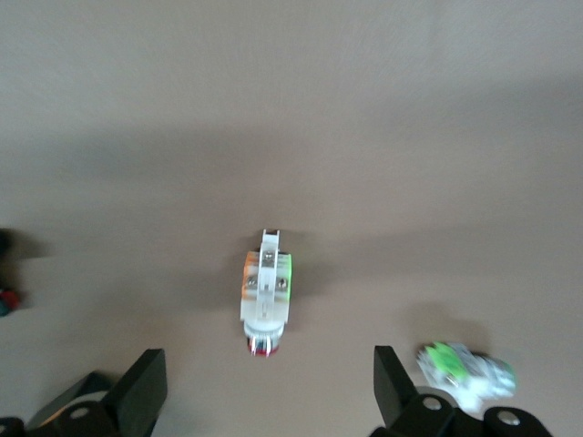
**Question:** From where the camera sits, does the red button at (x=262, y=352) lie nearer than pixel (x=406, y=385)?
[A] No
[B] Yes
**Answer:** A

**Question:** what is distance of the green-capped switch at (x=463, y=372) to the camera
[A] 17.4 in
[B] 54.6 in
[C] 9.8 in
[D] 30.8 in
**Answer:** C

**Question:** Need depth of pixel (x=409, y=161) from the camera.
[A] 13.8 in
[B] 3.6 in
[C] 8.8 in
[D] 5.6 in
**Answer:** C

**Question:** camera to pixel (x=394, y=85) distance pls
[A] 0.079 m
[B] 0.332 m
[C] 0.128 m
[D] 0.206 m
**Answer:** D

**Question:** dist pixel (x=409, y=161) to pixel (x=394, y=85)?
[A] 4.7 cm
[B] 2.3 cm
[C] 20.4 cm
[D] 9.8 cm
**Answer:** A

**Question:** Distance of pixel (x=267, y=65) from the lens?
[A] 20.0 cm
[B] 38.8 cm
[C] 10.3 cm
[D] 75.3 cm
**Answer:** A

